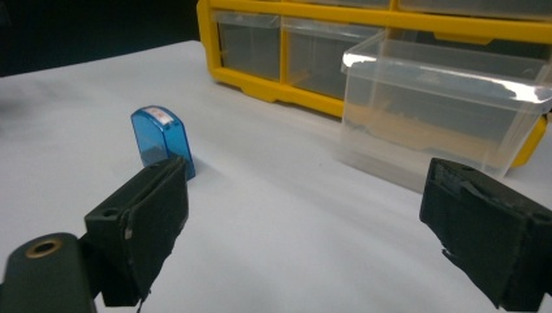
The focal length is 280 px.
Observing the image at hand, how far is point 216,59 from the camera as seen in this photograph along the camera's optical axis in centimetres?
42.1

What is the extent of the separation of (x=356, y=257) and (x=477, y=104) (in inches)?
4.56

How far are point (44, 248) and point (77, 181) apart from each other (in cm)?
21.7

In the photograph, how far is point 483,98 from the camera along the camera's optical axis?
153mm

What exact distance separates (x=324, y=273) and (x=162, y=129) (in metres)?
0.150

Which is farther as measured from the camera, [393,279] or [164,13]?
[164,13]

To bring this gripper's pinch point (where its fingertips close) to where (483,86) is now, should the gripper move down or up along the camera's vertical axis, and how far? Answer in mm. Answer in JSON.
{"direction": "up", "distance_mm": 44}

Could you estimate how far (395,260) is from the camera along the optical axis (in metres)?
0.175

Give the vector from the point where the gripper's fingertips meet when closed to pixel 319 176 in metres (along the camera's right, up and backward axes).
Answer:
(0.029, -0.011, -0.134)

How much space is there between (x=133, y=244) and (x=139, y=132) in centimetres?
18.8

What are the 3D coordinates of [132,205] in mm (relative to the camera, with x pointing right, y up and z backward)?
(-34, -12, -67)

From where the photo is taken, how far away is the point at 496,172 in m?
0.180

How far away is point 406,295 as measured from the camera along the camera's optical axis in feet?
0.514

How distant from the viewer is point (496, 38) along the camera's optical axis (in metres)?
0.210

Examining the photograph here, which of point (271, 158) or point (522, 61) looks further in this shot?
point (271, 158)

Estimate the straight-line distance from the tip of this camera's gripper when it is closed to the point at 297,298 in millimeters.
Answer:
84

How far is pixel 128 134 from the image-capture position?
30.9 centimetres

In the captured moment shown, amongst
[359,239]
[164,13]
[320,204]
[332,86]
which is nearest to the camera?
[359,239]

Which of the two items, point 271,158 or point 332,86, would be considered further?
point 332,86

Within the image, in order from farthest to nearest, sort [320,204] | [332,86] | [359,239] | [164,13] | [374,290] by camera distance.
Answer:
[164,13]
[332,86]
[320,204]
[359,239]
[374,290]

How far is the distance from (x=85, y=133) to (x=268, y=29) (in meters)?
0.242

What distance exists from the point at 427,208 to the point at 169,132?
0.593 feet

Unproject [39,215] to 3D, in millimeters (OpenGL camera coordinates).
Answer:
(-175, -44, -209)

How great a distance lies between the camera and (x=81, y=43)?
54.1 centimetres

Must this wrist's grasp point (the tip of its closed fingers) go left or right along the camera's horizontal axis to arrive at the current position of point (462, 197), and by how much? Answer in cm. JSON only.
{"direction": "right", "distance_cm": 4.1}

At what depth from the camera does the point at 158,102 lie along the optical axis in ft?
1.258

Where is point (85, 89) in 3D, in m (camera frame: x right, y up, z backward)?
(-0.287, 0.101, -0.423)
